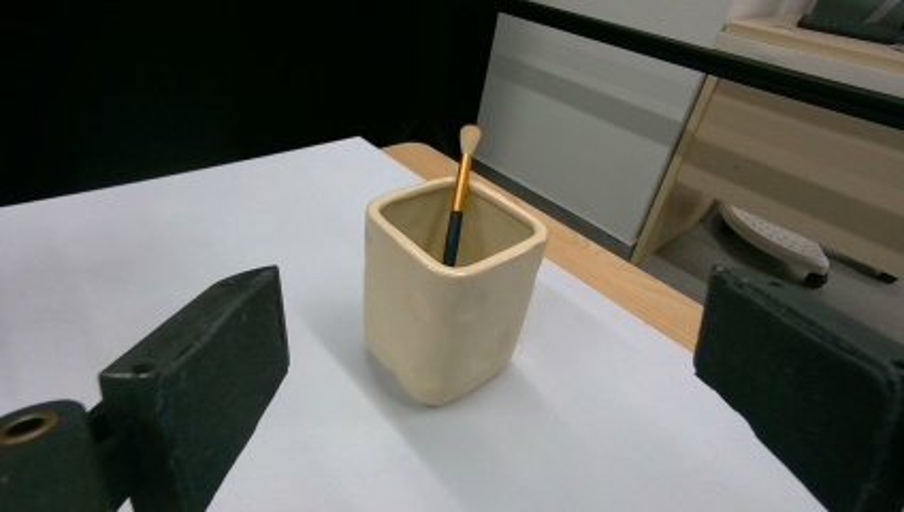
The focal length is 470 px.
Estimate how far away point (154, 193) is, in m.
0.427
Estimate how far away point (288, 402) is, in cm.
26.9
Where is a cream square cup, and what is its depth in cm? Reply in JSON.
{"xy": [444, 312], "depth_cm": 22.4}
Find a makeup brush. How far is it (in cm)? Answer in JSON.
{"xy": [470, 135], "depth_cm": 27.6}
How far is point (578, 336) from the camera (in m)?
0.345
